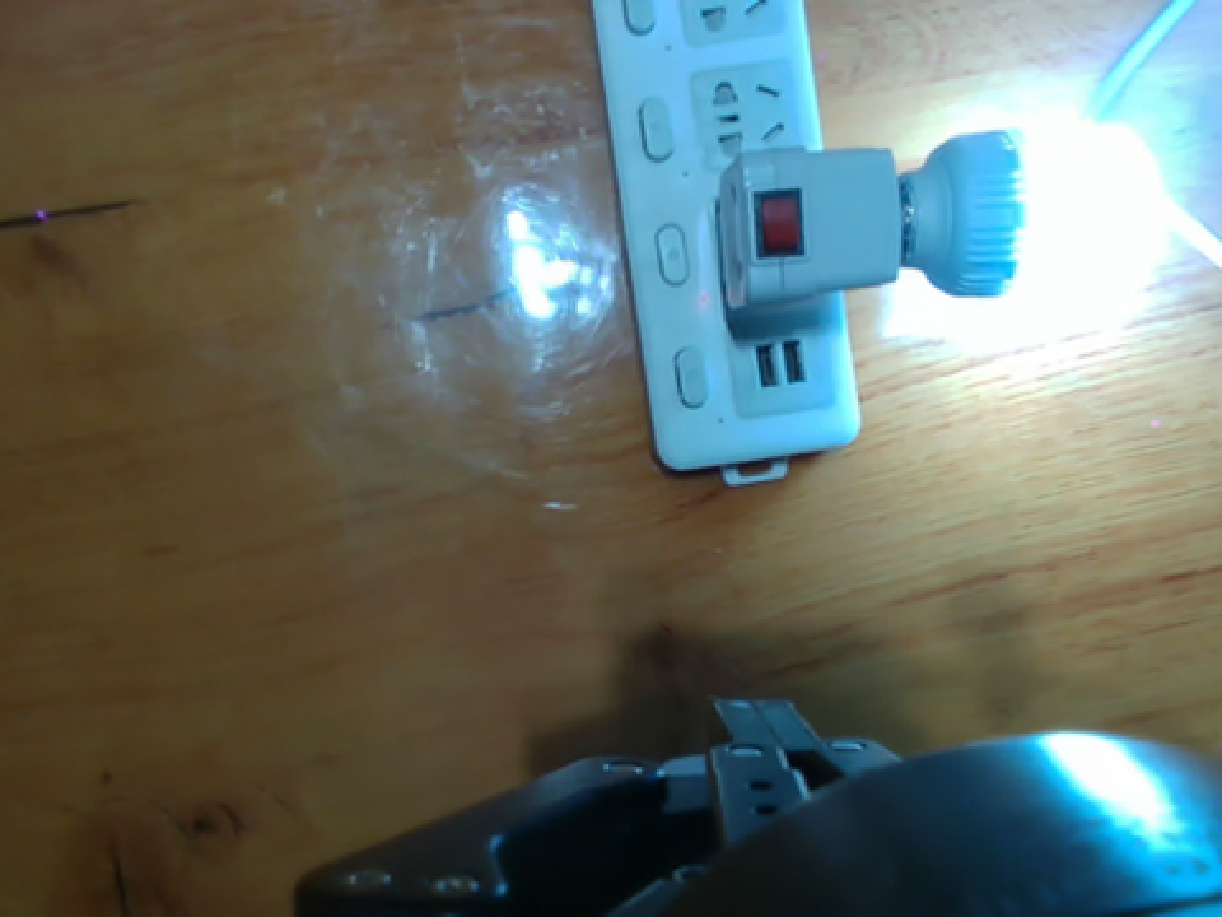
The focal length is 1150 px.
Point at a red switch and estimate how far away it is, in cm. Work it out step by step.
Location: (775, 205)
Edges: (777, 192), (781, 255)
Span in pixels = sqrt((781 - 777)^2 + (255 - 192)^2) = 63 px
Real span ≈ 1.8 cm
Depth = focal length * real span / span in pixels = 1150 * 1.8 / 63 = 32.9 cm
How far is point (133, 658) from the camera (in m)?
0.429
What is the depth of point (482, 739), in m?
0.428
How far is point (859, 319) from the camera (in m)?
0.421
